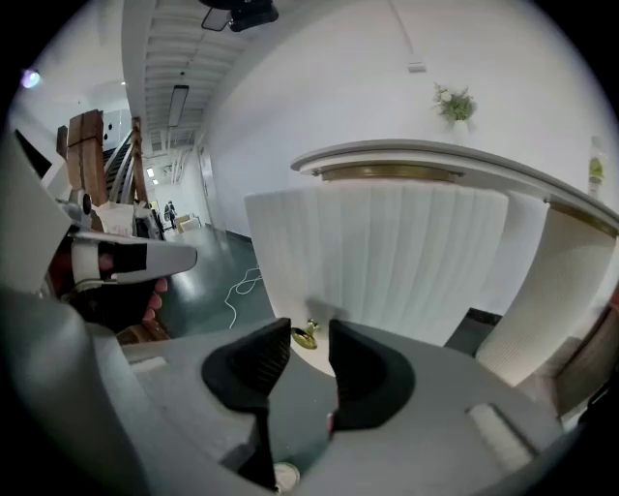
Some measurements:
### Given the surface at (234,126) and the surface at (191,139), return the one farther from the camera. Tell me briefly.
The surface at (191,139) is the farther one.

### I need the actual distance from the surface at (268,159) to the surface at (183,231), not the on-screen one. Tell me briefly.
491 centimetres or so.

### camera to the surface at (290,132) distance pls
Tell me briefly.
The camera is 94 centimetres from the surface at (290,132).

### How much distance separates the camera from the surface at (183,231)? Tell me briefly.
I'd say 407 centimetres.

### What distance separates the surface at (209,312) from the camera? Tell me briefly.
Looks like 89 centimetres.

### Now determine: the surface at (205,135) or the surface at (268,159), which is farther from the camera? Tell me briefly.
The surface at (205,135), it's more distant.

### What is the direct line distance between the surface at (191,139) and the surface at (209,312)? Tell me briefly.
Close to 419 centimetres.

